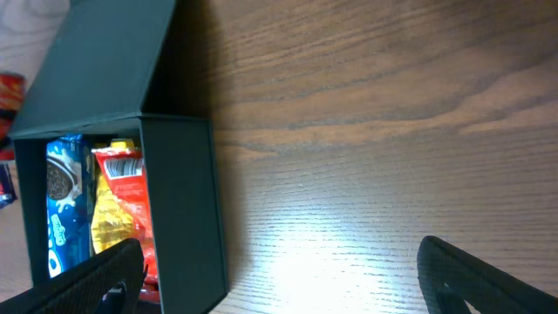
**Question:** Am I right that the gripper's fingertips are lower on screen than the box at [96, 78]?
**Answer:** yes

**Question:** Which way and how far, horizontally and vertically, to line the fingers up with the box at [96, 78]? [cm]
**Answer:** 16.3 cm to the left; 2.9 cm up

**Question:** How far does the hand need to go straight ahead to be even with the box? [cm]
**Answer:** 18.5 cm

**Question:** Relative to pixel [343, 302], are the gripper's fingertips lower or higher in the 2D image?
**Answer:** higher

